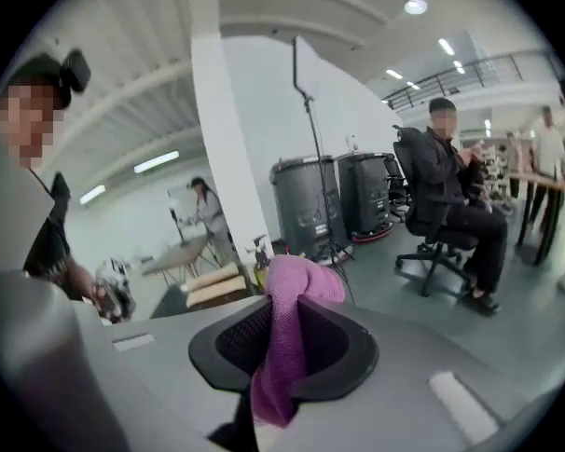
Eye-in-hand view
Locate any cloth and estimate the distance from the camera (metres).
=> [300, 277], 0.11m
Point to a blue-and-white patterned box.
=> Not in frame.
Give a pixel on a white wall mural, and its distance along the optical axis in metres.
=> Not in view.
